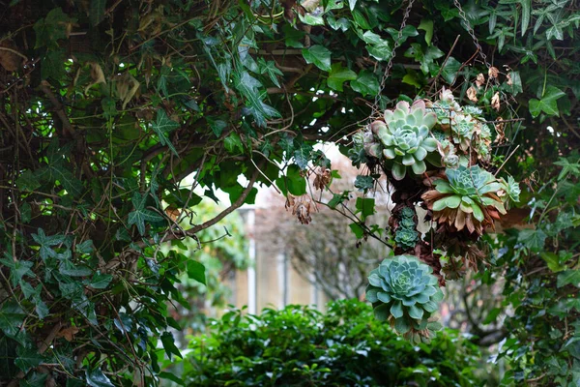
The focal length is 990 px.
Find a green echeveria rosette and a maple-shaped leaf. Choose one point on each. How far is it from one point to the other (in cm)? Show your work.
Green echeveria rosette: at (405, 294), depth ≈ 163.8 cm
Maple-shaped leaf: at (254, 99), depth ≈ 181.6 cm
Offset across the image ≈ 42.4 cm
Depth offset = 181.6 − 163.8 = 17.8 cm
Straight-line distance = √(offset across the image² + depth offset²) = √(42.4² + 17.8²) = 46.0 cm
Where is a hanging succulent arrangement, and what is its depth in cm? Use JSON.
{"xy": [443, 189], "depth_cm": 167.2}
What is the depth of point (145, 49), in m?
1.759
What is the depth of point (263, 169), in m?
2.279
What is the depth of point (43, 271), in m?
1.836
